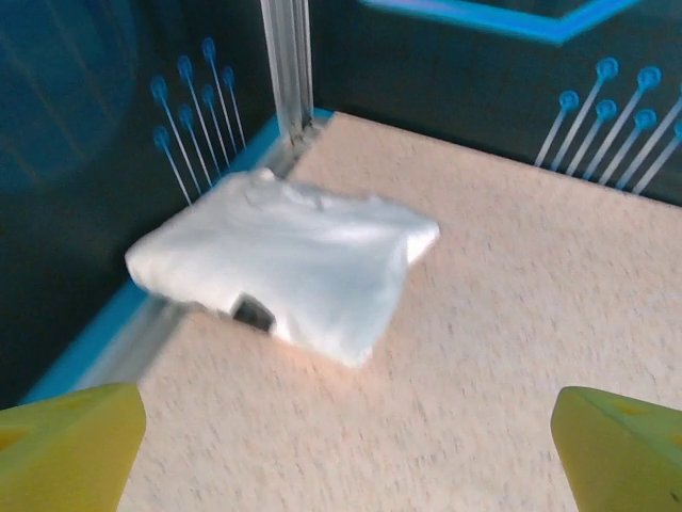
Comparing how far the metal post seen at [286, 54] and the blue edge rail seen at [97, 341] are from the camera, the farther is the metal post.
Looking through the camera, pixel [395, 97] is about 0.508 meters away.
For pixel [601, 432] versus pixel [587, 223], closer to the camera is pixel [601, 432].
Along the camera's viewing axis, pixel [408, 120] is 0.522 meters out.
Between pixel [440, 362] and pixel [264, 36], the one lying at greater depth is pixel [264, 36].
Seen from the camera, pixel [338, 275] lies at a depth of 0.340 meters.
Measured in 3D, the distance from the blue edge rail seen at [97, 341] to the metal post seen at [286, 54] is 0.376 meters.
